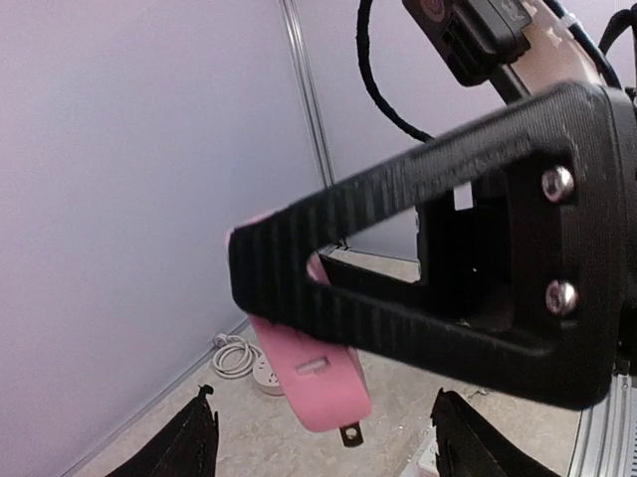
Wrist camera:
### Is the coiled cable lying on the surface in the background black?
No, the coiled cable is white.

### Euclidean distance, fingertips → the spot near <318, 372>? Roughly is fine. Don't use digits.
Three centimetres

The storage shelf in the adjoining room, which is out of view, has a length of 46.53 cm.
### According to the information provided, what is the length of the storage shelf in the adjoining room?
46.53 cm

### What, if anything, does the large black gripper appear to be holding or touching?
It appears to be holding a pink object with a small dark tip.

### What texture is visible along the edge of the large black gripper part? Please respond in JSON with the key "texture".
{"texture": "ridged"}

